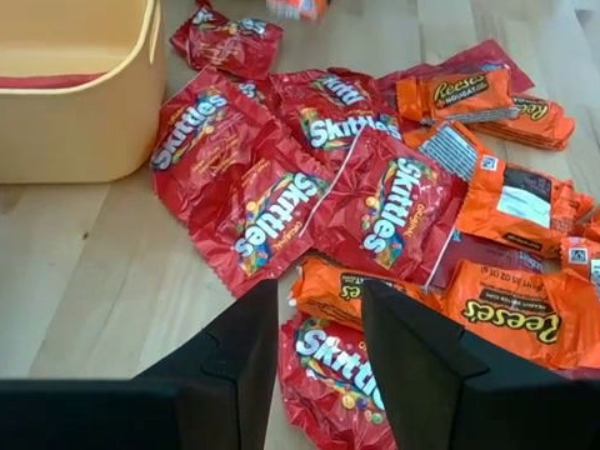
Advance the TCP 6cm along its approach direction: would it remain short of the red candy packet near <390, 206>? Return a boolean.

true

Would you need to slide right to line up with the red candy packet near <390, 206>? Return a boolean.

true

